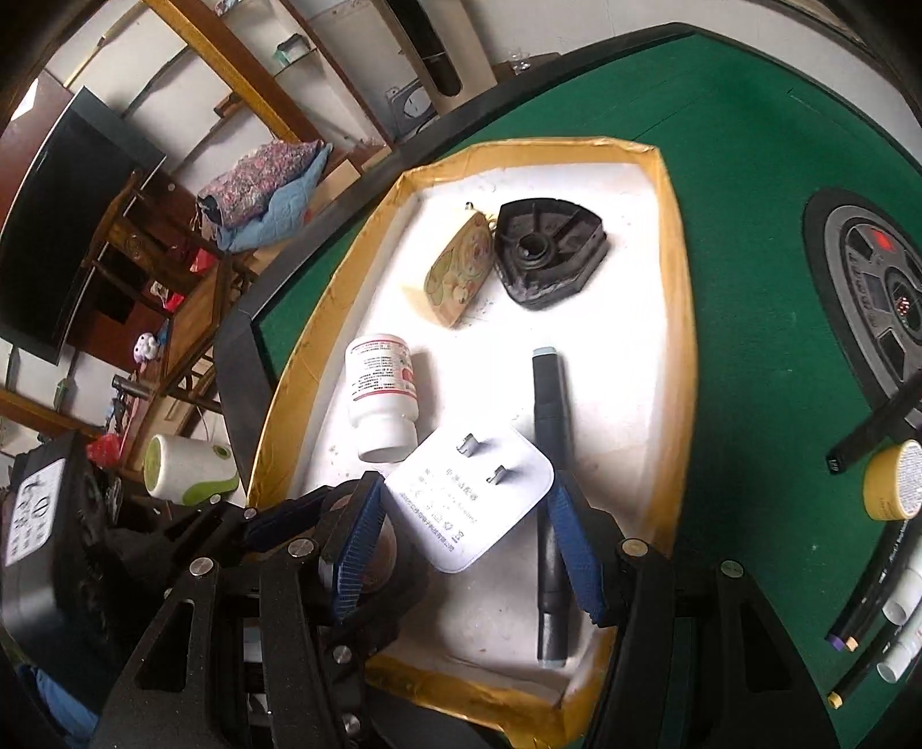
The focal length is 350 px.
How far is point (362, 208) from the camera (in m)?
0.262
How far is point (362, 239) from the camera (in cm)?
20.9
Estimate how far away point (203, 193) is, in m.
0.882
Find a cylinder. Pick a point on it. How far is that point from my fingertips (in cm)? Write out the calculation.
Where the fingertips would meet: at (471, 488), depth ≈ 12.9 cm
Cylinder: at (379, 367), depth ≈ 16.1 cm
Ahead = object depth - fingertip depth = 16.1 - 12.9 = 3.2 cm
Right of the fingertips ≈ -4.3 cm
Down from the fingertips ≈ -4.8 cm
Straight-line distance = sqrt(ahead^2 + right^2 + down^2) = sqrt(3.2^2 + (-4.3)^2 + (-4.8)^2) = 7.2 cm
